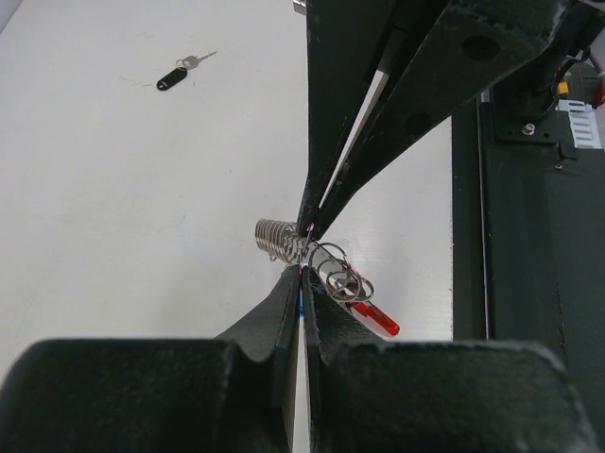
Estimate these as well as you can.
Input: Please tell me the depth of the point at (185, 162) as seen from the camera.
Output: 0.458 meters
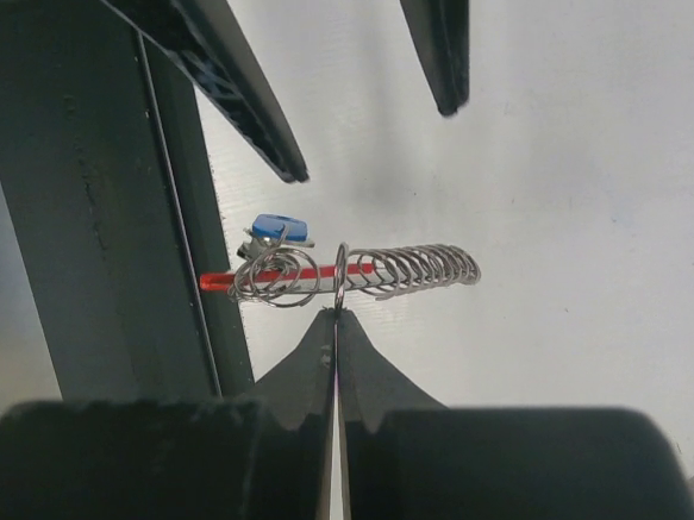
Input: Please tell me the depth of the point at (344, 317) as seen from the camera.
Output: 0.136 meters
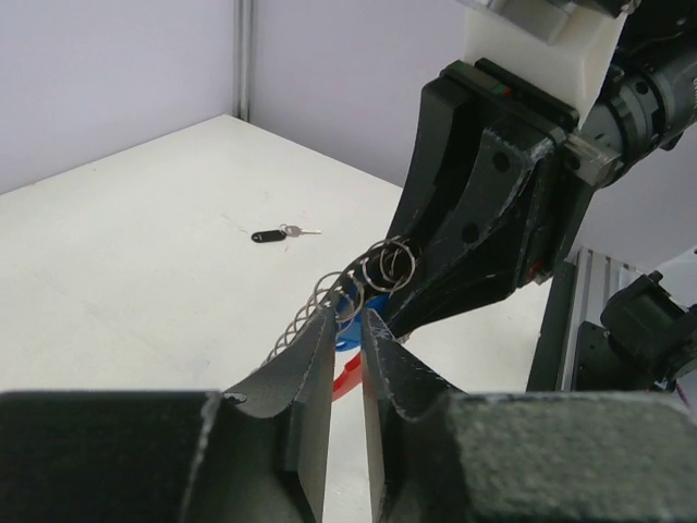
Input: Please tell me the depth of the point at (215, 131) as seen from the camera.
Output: 0.814 meters
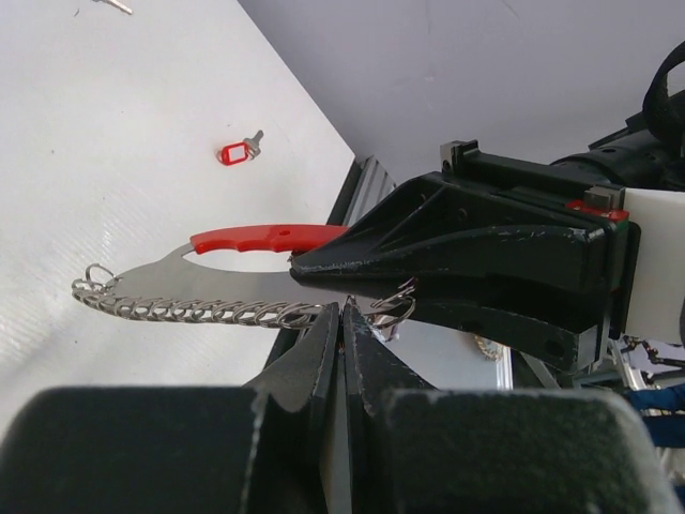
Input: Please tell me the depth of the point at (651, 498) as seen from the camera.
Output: 0.029 meters
